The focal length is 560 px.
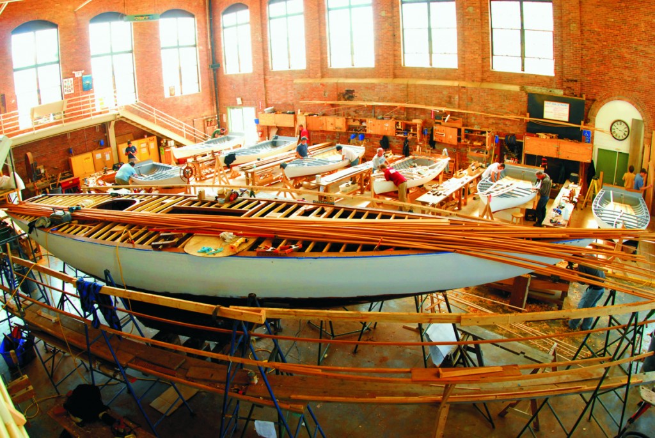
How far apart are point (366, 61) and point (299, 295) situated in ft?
50.4

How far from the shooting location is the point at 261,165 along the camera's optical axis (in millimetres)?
17547

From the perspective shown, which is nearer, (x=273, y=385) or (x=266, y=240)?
(x=273, y=385)

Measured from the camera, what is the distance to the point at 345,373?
28.0 ft

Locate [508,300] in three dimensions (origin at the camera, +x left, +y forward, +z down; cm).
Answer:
(-348, 1070, 158)

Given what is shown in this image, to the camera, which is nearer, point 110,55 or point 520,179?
point 520,179

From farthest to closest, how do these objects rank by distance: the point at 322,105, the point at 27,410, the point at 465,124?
1. the point at 322,105
2. the point at 465,124
3. the point at 27,410

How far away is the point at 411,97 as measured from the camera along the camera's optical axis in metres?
20.3

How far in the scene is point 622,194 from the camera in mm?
14023

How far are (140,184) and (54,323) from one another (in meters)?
8.41

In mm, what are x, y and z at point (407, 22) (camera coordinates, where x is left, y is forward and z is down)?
(-2922, 20203, -7148)

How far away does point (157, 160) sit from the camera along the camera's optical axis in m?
22.8

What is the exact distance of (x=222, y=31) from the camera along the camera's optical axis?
24891 millimetres

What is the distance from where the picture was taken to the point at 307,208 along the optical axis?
9.79m

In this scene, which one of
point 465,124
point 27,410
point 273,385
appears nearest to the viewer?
point 273,385

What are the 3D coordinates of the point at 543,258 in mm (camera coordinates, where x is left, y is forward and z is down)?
(-3075, 7906, 556)

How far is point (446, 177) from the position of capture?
1883 centimetres

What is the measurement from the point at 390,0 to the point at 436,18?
73.7 inches

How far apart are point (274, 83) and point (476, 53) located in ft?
29.8

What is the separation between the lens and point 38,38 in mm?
19281

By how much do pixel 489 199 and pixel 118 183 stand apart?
1042 cm

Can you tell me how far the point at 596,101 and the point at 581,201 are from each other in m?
2.90

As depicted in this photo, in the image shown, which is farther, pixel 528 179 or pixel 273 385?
pixel 528 179
